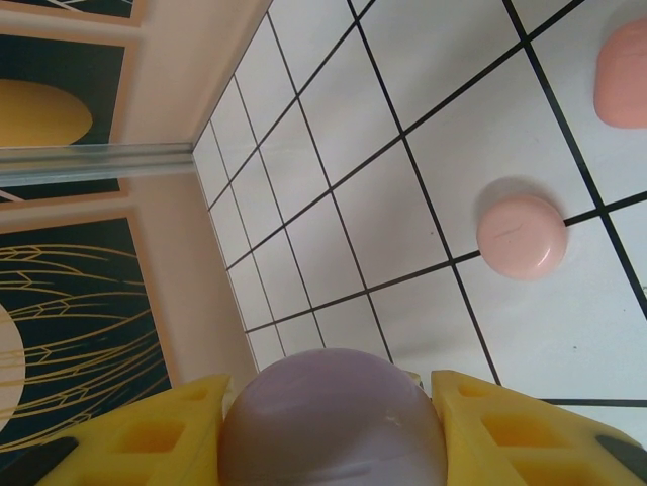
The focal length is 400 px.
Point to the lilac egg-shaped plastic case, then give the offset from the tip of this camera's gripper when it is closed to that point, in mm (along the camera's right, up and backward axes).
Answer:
(334, 426), offset (0, 1, 19)

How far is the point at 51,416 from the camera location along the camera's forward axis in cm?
51.4

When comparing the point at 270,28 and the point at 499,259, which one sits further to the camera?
the point at 270,28

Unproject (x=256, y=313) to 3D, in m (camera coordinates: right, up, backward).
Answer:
(-0.094, -0.093, -0.564)

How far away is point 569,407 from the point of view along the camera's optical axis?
0.768 ft

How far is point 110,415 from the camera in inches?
2.77

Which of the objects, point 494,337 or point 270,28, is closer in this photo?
point 494,337

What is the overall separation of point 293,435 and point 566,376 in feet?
0.72

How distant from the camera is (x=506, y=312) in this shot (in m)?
0.26

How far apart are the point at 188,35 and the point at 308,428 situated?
1.617ft

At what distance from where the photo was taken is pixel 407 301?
0.32m

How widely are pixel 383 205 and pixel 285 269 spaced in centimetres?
18.6

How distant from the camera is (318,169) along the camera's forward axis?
385 millimetres

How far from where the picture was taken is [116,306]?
1.936ft

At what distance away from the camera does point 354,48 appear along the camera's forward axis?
319 mm

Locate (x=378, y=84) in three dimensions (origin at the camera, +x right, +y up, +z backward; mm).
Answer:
(43, 125, -306)

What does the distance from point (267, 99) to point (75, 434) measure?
0.42 metres

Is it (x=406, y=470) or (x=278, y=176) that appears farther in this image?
(x=278, y=176)
